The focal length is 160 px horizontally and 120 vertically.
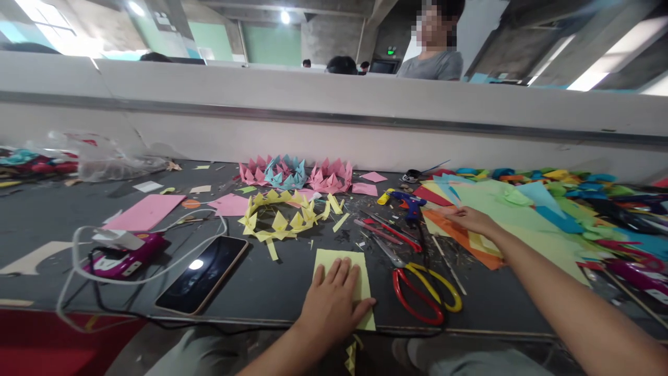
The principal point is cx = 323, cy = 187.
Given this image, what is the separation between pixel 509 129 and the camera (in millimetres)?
657

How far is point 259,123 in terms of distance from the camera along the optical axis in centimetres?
56.9

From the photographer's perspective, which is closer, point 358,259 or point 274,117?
point 358,259

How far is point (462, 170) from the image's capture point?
69.8 centimetres

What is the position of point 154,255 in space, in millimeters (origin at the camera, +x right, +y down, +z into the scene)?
(-329, 176, 321)

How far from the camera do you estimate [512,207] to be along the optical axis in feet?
1.789

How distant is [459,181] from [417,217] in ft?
1.291

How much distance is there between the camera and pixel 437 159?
68.7 centimetres

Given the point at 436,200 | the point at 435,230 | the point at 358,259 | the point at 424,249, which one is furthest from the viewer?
the point at 436,200

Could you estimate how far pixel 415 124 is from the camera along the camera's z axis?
0.612 metres

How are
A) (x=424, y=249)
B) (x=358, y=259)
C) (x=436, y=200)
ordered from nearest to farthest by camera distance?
(x=358, y=259)
(x=424, y=249)
(x=436, y=200)

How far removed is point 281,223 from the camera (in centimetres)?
36.4

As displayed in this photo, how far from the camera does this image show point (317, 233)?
0.403 metres

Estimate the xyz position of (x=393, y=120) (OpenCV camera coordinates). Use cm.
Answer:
(23.9, -30.1, 56.1)

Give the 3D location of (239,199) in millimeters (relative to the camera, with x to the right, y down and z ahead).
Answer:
(-250, 49, 491)

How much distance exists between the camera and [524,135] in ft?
2.214

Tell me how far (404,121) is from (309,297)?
0.710m

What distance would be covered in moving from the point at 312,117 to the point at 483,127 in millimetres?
669

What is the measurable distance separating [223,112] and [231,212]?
17.71 inches

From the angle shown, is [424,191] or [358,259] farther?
[424,191]

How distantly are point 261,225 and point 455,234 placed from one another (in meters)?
0.506

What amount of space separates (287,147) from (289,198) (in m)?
0.275

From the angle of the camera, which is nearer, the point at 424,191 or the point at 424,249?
the point at 424,249
